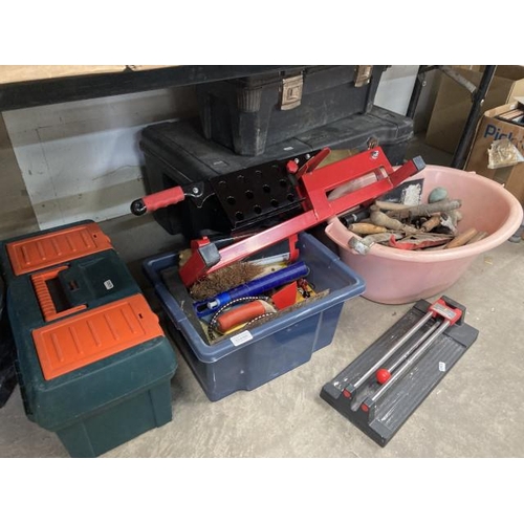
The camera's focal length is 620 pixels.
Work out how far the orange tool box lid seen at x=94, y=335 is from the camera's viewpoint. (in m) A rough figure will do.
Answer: It's about 1.04 meters away.
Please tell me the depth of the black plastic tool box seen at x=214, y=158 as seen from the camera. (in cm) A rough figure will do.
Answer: About 137 centimeters.
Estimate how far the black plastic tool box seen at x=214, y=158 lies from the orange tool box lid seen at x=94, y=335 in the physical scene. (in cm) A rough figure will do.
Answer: Close to 52 centimeters.
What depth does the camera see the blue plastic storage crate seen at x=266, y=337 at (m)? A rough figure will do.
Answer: The camera is 1.15 meters from the blue plastic storage crate seen at x=266, y=337.
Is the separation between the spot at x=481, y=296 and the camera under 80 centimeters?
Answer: No.
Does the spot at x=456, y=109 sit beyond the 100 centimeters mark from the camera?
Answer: Yes.
